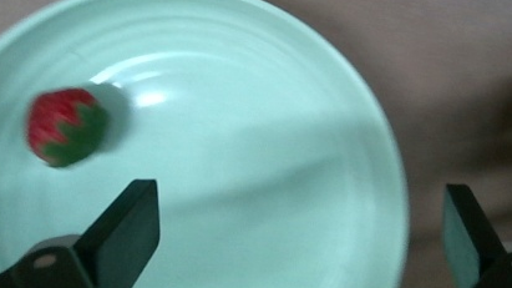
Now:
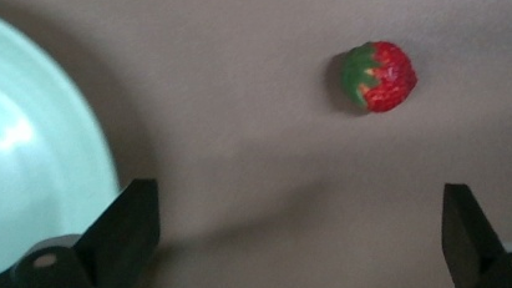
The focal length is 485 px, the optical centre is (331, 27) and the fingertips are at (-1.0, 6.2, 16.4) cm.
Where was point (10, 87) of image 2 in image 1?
[294, 76]
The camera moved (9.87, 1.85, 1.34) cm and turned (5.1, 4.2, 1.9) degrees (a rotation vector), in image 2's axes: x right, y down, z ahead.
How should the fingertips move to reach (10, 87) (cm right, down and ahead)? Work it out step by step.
Same point in image 1: (294, 76)
Lens distortion: small
With the camera's turn undone = (294, 76) rotated by (-5.1, -4.2, -1.9) degrees = (260, 123)
Disparity in x = 260 − 10 = 250 px
Pixels from centre = 260 − 331 = -71 px
Depth = (focal length × move right − pixels from centre × move ahead) / disparity = (485 × 9.87 − (-71) × 1.34) / 250 = (4786.95 − (-95.14)) / 250 = 4882.09 / 250 = 19.5 cm
Right of the camera = (x − centre x) × depth / focal length = (10 − 331) × 19.5 / 485 = -12.9 cm
Down from the camera = (y − centre y) × depth / focal length = (87 − 27) × 19.5 / 485 = 2.4 cm
From the fingertips = (right, down, depth) − fingertips = (-12.9, 2.4, 19.5) − (-1.0, 6.2, 16.4) = (-11.9, -3.8, 3.1) cm
Would the fingertips close on that exact spot? no
